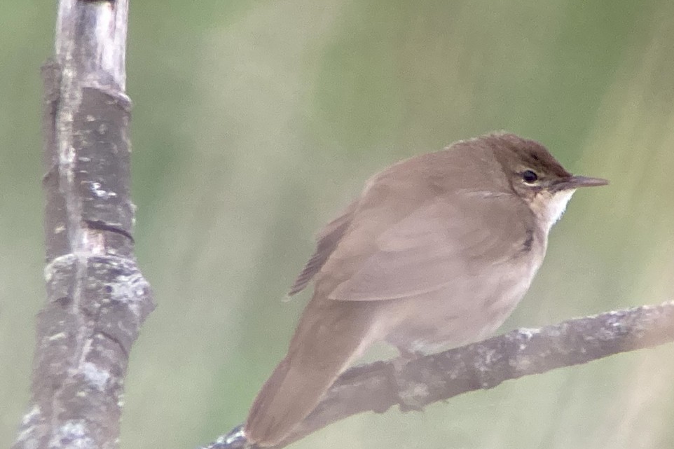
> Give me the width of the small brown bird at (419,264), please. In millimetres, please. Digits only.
56
